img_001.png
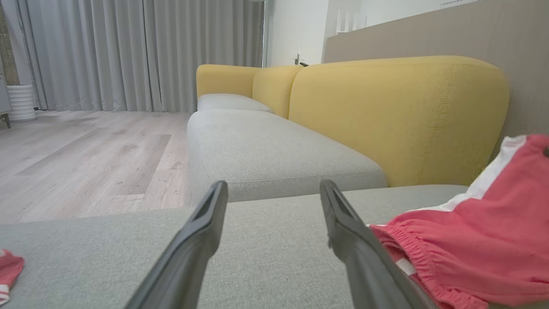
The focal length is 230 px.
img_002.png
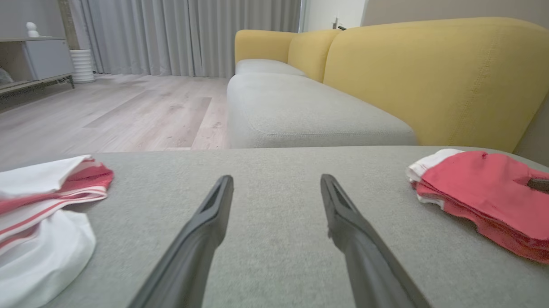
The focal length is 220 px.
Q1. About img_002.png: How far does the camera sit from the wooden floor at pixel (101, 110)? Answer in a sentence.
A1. The wooden floor at pixel (101, 110) is at a depth of 5.6 ft.

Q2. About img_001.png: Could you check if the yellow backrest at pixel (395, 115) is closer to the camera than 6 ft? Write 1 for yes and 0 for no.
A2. 1

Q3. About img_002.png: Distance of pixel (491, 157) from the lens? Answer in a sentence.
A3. Looking through the camera, pixel (491, 157) is about 0.8 ft away.

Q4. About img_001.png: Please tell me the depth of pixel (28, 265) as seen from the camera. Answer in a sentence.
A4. From where the picture was taken, pixel (28, 265) is about 0.7 ft away.

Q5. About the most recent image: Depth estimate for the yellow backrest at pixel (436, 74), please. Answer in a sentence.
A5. Judging by eye, the yellow backrest at pixel (436, 74) is 2.3 ft from the camera.

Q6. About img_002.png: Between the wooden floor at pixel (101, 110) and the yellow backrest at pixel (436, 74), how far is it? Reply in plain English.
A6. Straight-line distance, the yellow backrest at pixel (436, 74) to the wooden floor at pixel (101, 110): 7.0 ft.

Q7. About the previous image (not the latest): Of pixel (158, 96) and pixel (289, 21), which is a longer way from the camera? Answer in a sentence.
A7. In terms of distance to the camera, between pixel (158, 96) and pixel (289, 21) the larger belongs to pixel (158, 96).

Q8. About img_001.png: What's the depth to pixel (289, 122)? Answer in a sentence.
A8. Measured from the camera, pixel (289, 122) is 3.9 ft away.

